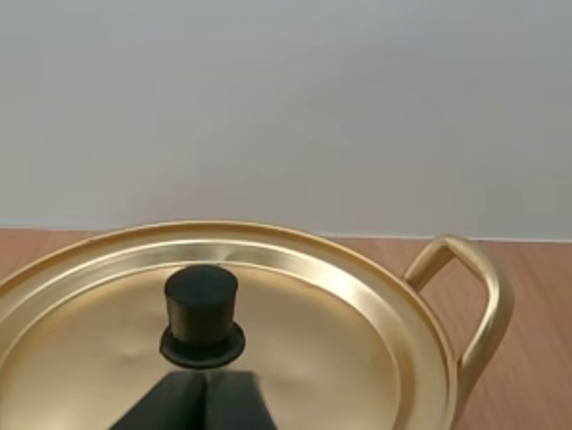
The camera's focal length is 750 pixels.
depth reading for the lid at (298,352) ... 25 cm
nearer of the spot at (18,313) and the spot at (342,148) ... The spot at (18,313)
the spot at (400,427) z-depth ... 22 cm
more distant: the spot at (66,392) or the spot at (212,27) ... The spot at (212,27)
